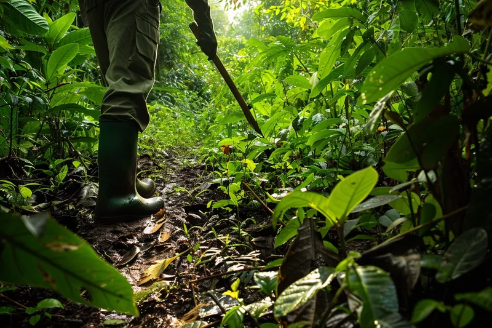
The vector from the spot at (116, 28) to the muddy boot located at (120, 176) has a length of 58.1 cm.
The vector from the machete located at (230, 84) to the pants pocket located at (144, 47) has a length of 37.1 cm.
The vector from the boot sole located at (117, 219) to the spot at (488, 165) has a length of 111.6 cm.
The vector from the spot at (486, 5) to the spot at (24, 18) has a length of 169.4 cm.
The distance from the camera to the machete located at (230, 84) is 156.9 cm.
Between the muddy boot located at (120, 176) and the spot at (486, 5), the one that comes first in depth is the spot at (486, 5).
